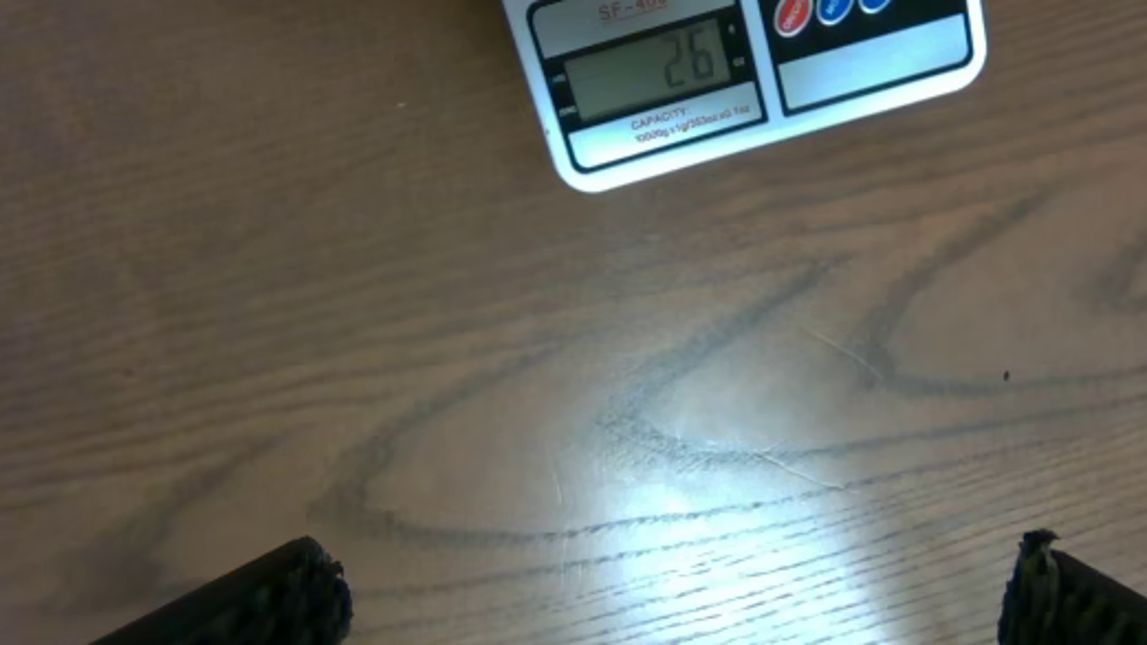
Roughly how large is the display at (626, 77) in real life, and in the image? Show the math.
Real size ≈ 5.1 cm
Opposite edges: (572, 93), (722, 49)
Size in pixels = sqrt((722 - 572)^2 + (93 - 49)^2) = 156 px
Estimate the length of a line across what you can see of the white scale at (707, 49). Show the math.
Real size ≈ 15.3 cm
Opposite edges: (525, 67), (980, 67)
Size in pixels = 980 - 525 = 455 px
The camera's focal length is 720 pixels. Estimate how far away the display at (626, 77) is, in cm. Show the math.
Depth = focal length * real size / size in pixels = 720 * 5.1 / 156 = 23.5 cm
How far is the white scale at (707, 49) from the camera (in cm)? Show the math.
Depth = focal length * real size / size in pixels = 720 * 15.3 / 455 = 24.2 cm
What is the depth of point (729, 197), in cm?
26.0
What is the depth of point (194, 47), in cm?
24.5
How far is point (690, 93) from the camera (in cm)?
23.8
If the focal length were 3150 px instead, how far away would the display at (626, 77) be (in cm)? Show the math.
Depth = focal length * real size / size in pixels = 3150 * 5.1 / 156 = 103.0 cm
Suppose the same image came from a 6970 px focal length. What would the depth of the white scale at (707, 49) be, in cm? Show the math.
Depth = focal length * real size / size in pixels = 6970 * 15.3 / 455 = 234.4 cm
